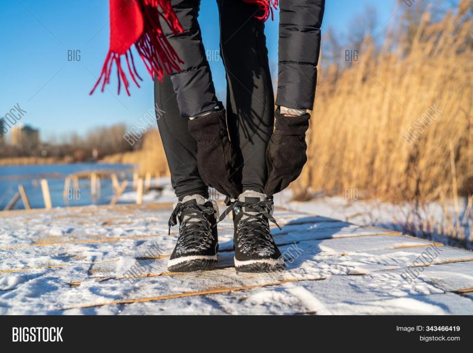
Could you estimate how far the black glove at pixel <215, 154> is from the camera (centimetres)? 101.4
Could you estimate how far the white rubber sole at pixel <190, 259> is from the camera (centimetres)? 99.3
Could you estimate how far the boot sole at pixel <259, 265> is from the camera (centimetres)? 97.6
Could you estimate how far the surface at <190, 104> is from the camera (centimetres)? 99.6
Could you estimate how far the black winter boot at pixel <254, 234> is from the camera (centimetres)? 102.5
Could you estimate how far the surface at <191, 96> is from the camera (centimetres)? 99.2
